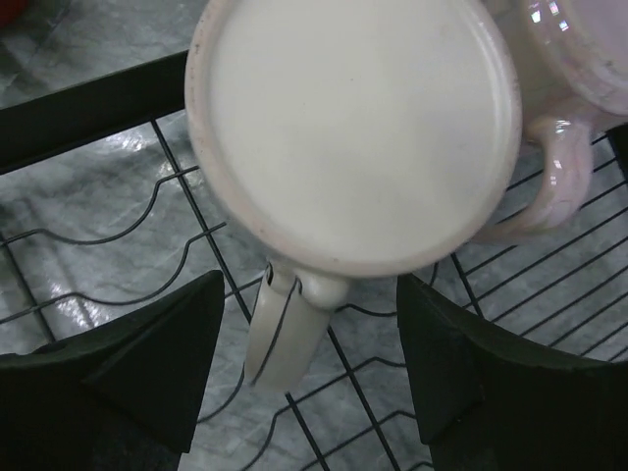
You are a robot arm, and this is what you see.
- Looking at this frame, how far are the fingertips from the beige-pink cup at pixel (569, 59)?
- 117 mm
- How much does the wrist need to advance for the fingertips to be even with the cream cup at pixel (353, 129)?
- 13 mm
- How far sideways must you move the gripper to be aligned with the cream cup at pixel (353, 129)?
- Right 14 mm
